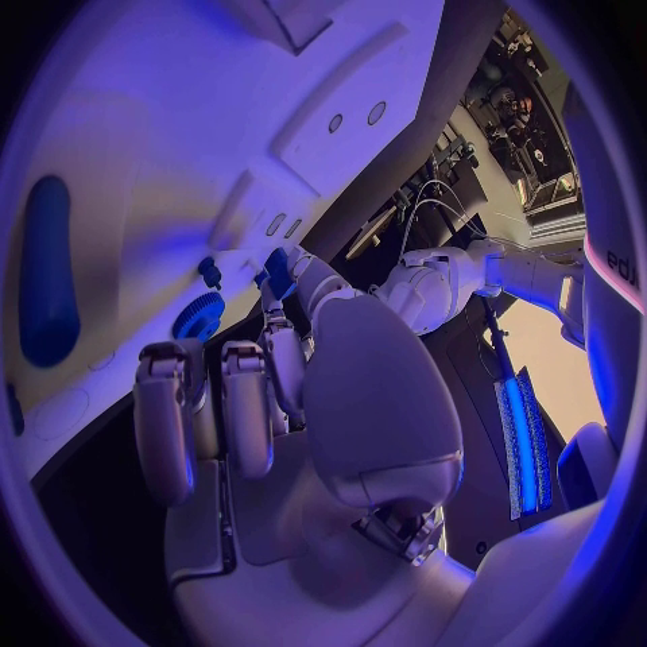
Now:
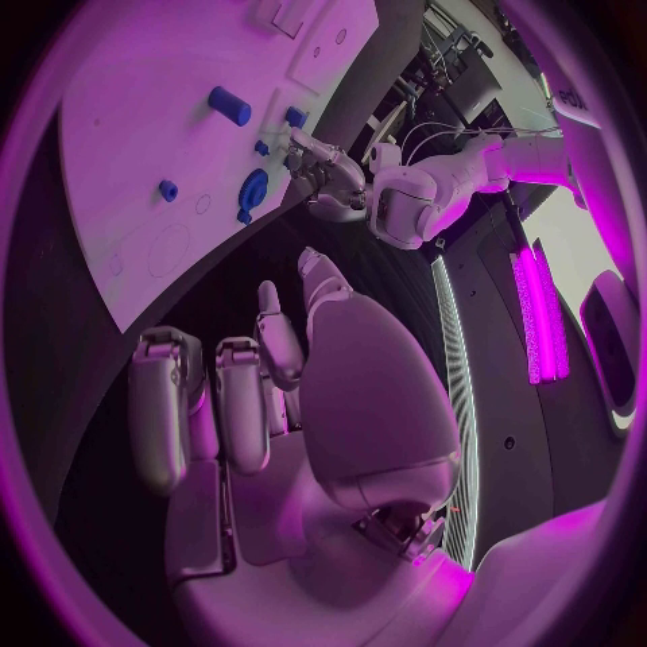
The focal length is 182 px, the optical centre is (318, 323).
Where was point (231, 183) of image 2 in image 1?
[156, 320]
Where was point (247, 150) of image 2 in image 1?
[183, 273]
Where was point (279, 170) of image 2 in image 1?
[245, 287]
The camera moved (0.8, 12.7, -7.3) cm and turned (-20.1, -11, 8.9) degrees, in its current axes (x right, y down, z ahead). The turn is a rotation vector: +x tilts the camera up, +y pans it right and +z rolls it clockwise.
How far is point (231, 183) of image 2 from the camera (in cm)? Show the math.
Same point in image 1: (156, 320)
Lens distortion: too large to triangulate
Estimated depth ≈ 20.7 cm
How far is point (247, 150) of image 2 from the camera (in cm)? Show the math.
Same point in image 1: (183, 273)
Lens distortion: too large to triangulate
Estimated depth ≈ 18.8 cm
